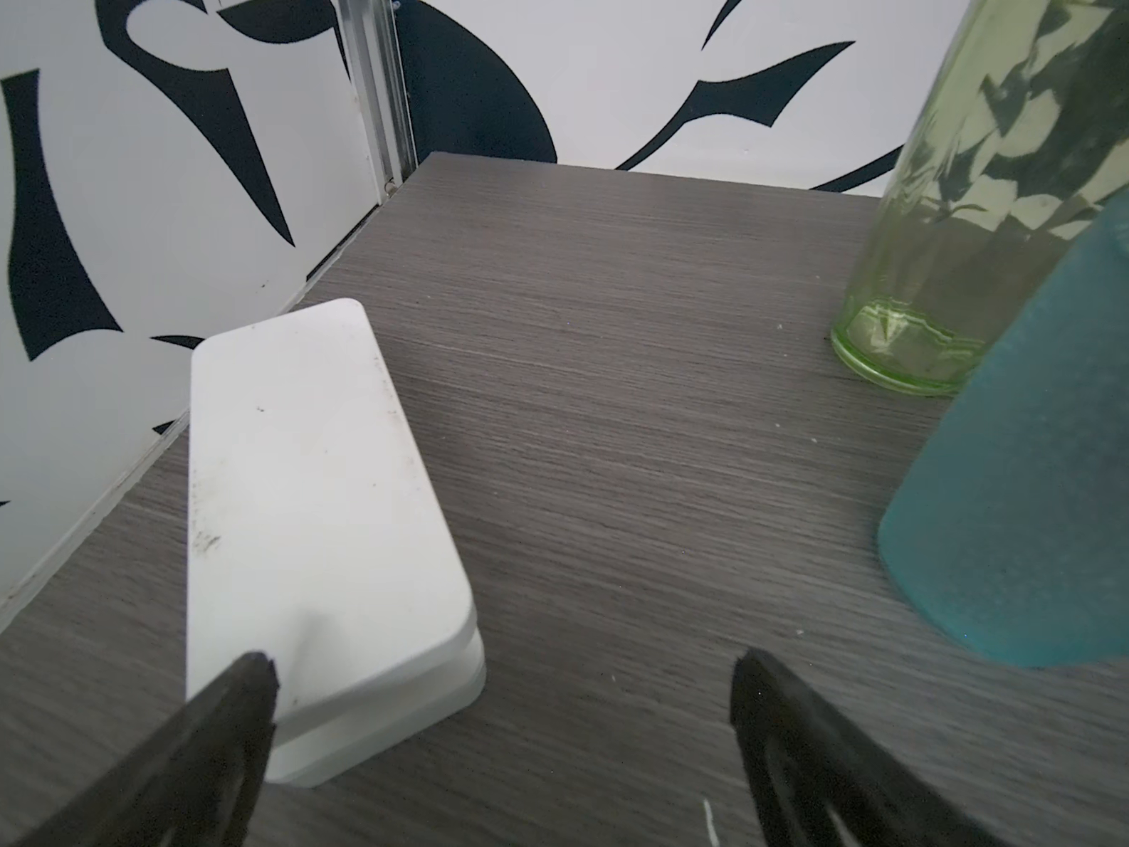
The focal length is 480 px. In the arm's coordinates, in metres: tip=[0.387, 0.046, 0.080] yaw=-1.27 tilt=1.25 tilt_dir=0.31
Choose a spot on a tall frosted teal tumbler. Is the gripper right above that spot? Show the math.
Tall frosted teal tumbler: pixel (1021, 538)
Spot straight below the gripper: (504, 761)
Offset right in the picture ≈ 0.136 m
Offset up in the picture ≈ 0.032 m
Picture right, in the arm's axes = (cos(yaw), sin(yaw)) = (cos(-1.27), sin(-1.27)) = (0.296, -0.955)
Picture up, in the arm's axes = (-sin(yaw), cos(yaw)) = (0.955, 0.296)
Move = offset right × picture right + offset up × picture up = 0.136 × (0.296, -0.955) + 0.032 × (0.955, 0.296) = (0.071, -0.120) m
Target = tip + move = (0.387, 0.046) + (0.071, -0.120) = (0.458, -0.074) m
Length of the move = √(0.071² + (-0.120)²) = 0.139 m
Lined up (within 0.02 m)? 0.139 ≥ 0.02, so no
